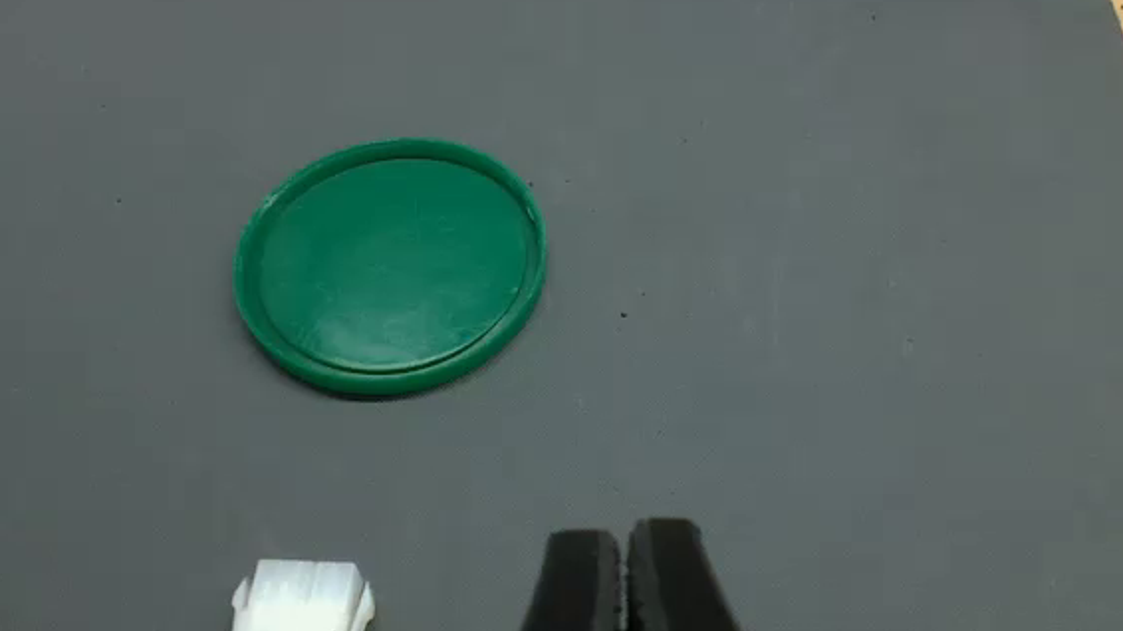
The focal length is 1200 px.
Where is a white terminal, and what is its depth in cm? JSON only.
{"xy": [302, 614], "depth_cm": 26.2}
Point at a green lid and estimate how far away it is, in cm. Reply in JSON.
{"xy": [391, 266], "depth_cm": 33.3}
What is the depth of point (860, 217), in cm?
33.7
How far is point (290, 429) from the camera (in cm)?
30.6
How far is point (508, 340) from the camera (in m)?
0.32
